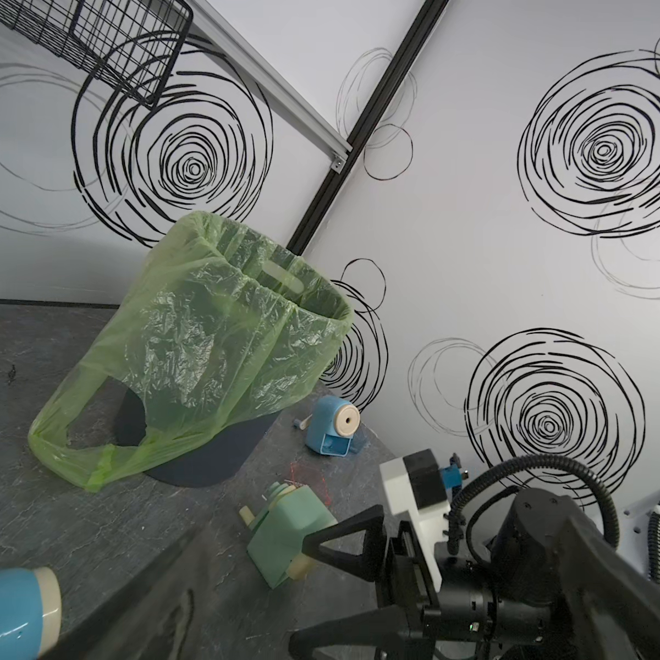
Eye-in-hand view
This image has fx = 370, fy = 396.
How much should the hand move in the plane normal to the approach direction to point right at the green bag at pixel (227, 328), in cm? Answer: Left 13.5 cm; down 5.3 cm
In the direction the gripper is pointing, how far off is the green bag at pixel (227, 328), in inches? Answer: 8.9 in
